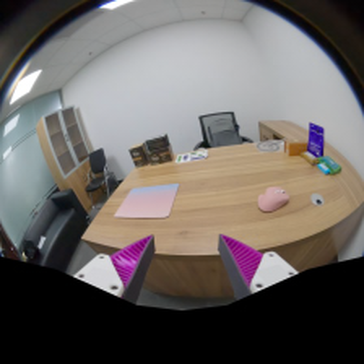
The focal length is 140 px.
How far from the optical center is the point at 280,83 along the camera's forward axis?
49.21 inches

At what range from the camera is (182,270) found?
1.332 feet

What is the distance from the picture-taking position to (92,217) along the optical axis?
1904 mm

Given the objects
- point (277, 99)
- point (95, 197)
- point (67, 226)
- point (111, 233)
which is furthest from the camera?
point (95, 197)

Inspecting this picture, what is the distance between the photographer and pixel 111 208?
60.9cm

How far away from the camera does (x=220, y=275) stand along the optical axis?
406mm

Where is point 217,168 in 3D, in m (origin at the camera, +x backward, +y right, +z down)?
(-0.685, 0.170, -0.066)

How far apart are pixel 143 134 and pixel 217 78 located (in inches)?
54.35

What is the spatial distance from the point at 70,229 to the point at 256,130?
9.436 feet

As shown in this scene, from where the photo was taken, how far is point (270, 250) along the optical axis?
0.922ft

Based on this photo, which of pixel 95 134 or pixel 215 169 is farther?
pixel 95 134

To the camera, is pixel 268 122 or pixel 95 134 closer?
pixel 268 122

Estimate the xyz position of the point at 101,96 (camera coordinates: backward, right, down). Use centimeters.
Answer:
(-177.5, -136.2, -143.4)

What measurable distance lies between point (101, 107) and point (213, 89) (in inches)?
71.76

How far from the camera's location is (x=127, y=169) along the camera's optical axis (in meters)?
2.498

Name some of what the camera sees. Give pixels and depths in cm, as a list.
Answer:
- smooth wooden desk (195, 203): 50.2 cm
- pink mouse (274, 200): 36.7 cm

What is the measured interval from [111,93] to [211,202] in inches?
91.44

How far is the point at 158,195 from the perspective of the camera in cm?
60.2
